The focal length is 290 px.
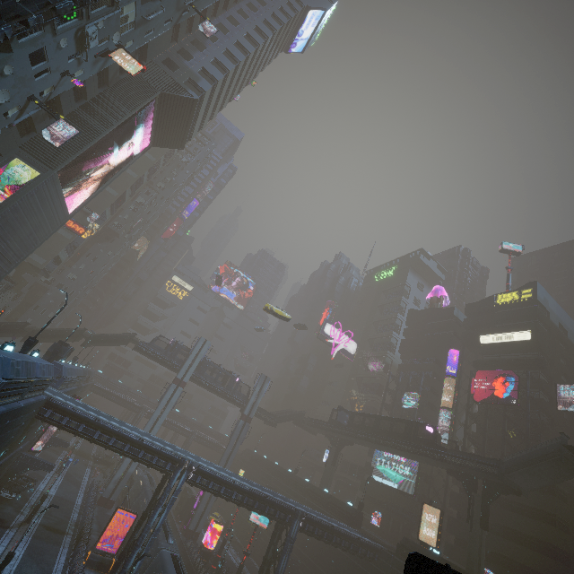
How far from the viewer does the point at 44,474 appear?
41.3 metres

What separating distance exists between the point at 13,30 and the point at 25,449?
39.0 metres

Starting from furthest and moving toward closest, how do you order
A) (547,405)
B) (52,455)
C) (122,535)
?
(52,455) → (547,405) → (122,535)

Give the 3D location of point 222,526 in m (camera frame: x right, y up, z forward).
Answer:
(-12.91, -48.30, 57.78)

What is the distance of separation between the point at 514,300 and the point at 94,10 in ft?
215

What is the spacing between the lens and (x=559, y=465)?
28172 millimetres

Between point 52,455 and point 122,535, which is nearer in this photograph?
point 122,535

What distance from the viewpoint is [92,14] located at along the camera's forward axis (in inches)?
802

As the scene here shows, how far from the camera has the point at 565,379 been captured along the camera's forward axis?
153 ft

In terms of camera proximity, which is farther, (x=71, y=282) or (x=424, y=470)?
(x=71, y=282)

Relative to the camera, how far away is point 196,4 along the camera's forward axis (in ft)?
100

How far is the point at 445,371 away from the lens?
175 feet

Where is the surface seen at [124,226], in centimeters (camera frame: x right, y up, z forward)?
(-3953, 1470, 6969)

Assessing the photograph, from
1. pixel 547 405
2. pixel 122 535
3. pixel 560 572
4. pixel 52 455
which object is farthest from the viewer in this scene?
pixel 52 455

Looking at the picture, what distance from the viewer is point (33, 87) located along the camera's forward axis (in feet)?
65.5

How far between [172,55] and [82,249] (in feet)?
180

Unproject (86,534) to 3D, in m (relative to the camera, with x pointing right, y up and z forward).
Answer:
(-21.60, -26.62, 30.92)

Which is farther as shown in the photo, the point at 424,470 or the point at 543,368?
the point at 424,470

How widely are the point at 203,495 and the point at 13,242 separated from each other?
1763 inches

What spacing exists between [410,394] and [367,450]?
1803 centimetres

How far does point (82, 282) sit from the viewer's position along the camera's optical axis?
65.0m

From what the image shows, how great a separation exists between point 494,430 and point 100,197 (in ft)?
256

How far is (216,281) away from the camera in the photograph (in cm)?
7812
